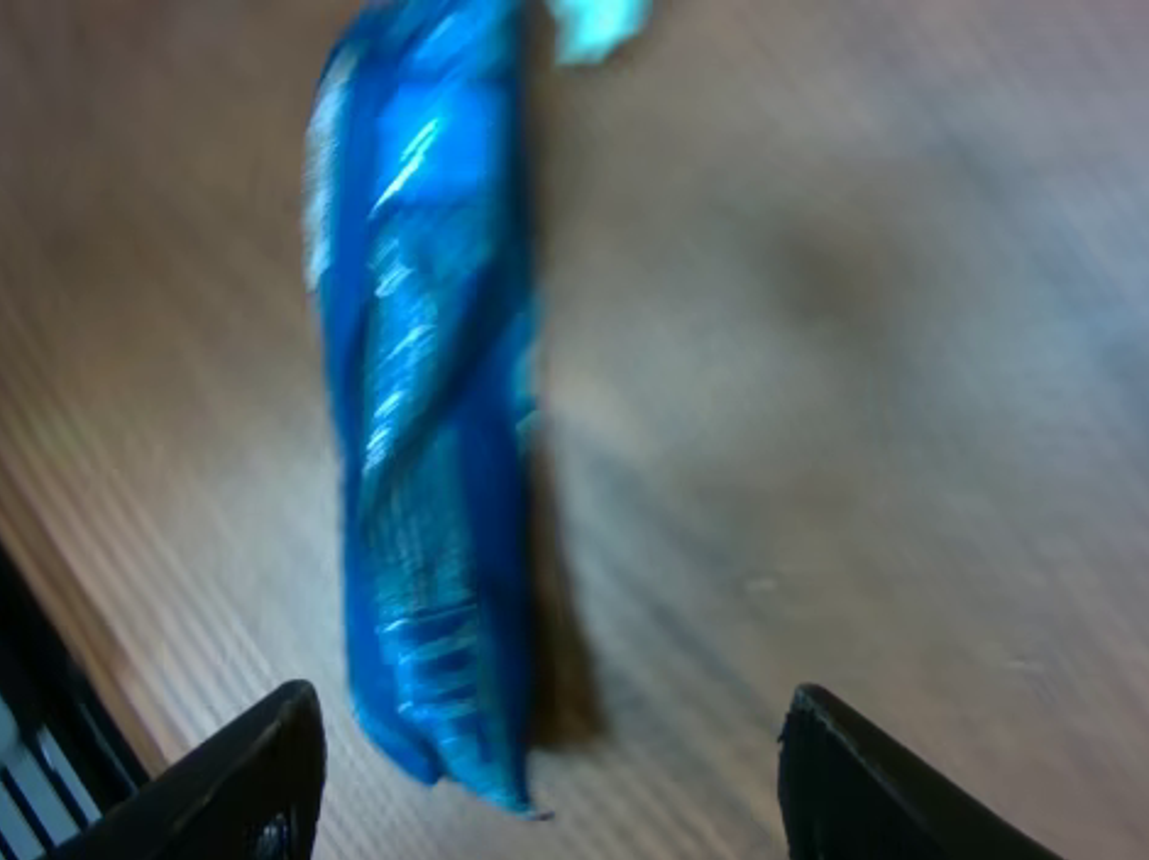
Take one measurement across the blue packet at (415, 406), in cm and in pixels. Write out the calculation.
Real size ≈ 4.9 cm
Edge pixels: (330, 411), (535, 401)
Size in the image = sqrt((535 - 330)^2 + (411 - 401)^2) = 205 px
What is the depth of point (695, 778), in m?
0.20
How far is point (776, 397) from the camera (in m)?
0.18
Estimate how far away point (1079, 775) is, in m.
0.17
